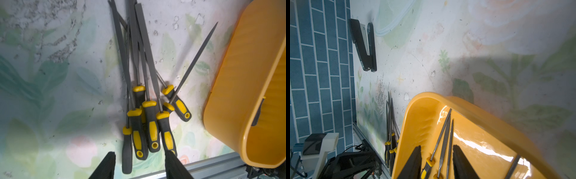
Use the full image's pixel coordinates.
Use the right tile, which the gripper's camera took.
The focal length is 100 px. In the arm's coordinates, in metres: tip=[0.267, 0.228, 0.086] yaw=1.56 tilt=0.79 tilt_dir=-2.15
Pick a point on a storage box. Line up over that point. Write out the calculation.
Storage box: at (421, 123)
Going straight down, the gripper lands at: (466, 126)
Gap right in the image: about -0.064 m
Gap up in the image: about -0.004 m
Image right, in the arm's axes = (cos(yaw), sin(yaw)) = (cos(1.56), sin(1.56)) = (0.011, 1.000)
Image up, in the arm's axes = (-sin(yaw), cos(yaw)) = (-1.000, 0.011)
Move = gap right * image right + gap up * image up = -0.064 * (0.011, 1.000) + (-0.004) * (-1.000, 0.011) = (0.003, -0.064) m
Goal = tip + move = (0.267, 0.228) + (0.003, -0.064) = (0.270, 0.164) m
Distance to move = sqrt(0.003^2 + (-0.064)^2) = 0.064 m
Lined up already (within 0.02 m)? 0.064 >= 0.02, so no
